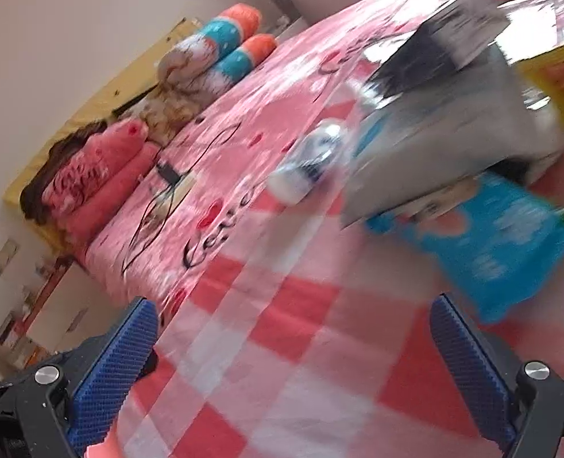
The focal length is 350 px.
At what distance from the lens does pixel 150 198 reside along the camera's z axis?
1.30 metres

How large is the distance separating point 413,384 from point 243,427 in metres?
0.11

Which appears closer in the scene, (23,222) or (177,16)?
(23,222)

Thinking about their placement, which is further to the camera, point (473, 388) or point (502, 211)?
point (502, 211)

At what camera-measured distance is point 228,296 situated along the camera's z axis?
0.29 metres

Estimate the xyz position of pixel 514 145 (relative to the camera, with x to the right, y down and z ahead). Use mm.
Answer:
(103, -35, 129)

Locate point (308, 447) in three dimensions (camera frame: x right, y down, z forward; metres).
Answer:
(0.012, 0.112, 0.156)

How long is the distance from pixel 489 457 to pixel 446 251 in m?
0.10

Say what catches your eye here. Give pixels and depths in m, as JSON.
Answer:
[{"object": "blue snack bag", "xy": [495, 247], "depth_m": 0.132}, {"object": "small white bottle", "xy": [300, 173], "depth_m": 0.299}, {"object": "dark foil bag", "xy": [444, 52], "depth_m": 0.149}, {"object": "silver-grey bag", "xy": [444, 144], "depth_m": 0.159}]

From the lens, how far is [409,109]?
190mm

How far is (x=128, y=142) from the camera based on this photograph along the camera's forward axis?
159.8 centimetres

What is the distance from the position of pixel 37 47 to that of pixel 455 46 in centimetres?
256.1

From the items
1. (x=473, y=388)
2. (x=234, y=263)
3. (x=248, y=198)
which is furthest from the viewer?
(x=248, y=198)

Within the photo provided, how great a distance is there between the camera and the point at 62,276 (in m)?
1.58

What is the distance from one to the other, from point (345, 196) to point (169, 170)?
929 millimetres

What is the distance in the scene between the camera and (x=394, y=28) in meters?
0.80

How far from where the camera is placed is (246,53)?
1.93 m

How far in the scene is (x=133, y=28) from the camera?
2.12 m
